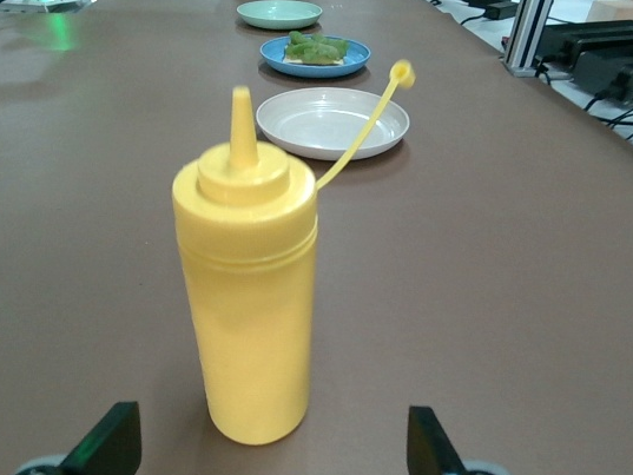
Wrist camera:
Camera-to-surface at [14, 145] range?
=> About 555 millimeters.
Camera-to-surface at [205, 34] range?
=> About 973 millimeters.
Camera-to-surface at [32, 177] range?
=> About 497 millimeters.
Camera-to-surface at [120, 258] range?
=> About 396 millimeters.
